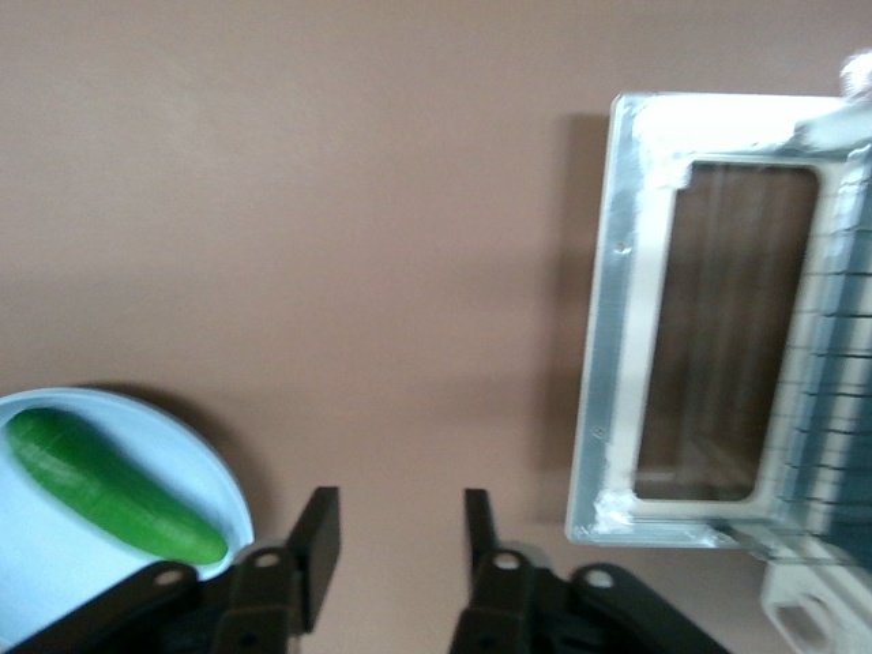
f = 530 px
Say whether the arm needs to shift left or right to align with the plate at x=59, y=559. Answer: Confirmed: left.
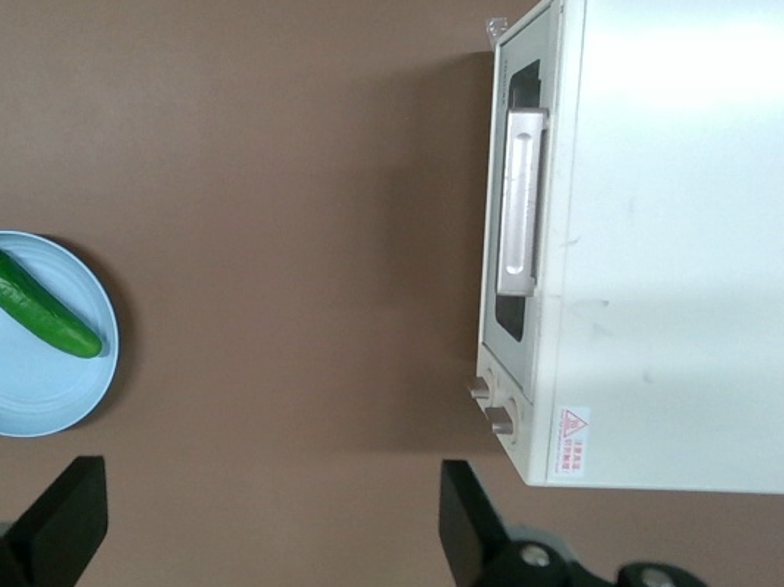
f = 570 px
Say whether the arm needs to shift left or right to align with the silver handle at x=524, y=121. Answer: Confirmed: right.
